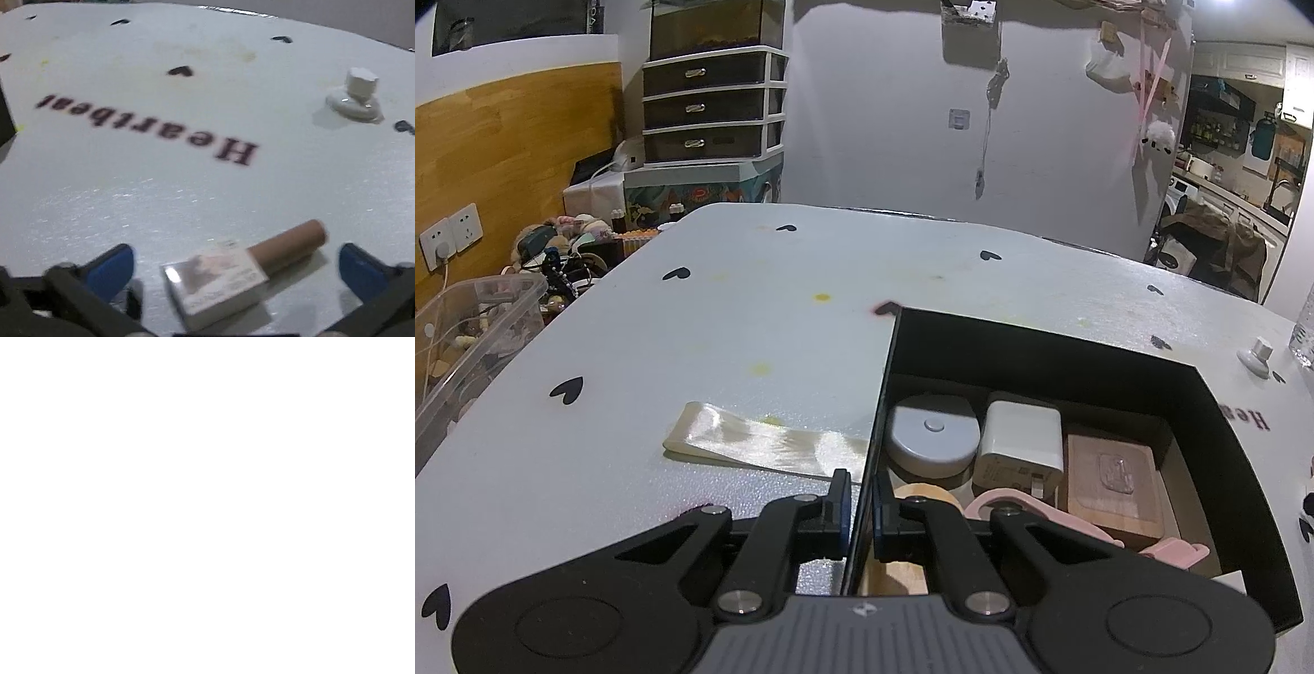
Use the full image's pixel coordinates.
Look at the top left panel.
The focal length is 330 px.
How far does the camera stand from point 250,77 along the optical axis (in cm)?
33.7

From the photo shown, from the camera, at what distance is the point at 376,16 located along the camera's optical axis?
900 mm

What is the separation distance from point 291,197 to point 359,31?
1.002 metres

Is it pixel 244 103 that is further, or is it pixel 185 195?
pixel 244 103

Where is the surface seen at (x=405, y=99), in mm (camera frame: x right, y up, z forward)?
(218, 77, 311)

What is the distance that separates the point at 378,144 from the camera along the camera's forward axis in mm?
249

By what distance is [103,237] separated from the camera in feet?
0.605

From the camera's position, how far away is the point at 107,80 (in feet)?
1.093

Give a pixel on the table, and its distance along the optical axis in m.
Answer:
(188, 190), 0.214 m

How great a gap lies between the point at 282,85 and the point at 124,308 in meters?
0.261

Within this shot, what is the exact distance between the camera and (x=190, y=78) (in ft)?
1.091

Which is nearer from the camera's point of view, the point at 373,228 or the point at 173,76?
the point at 373,228

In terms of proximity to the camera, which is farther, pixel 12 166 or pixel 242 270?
pixel 12 166

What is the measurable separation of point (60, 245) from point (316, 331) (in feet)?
0.488

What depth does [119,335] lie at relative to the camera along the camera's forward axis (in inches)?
2.31

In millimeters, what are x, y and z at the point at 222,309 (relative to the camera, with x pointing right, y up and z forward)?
(6, -63, 137)

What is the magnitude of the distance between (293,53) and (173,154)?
242 millimetres

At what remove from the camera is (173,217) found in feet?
0.645
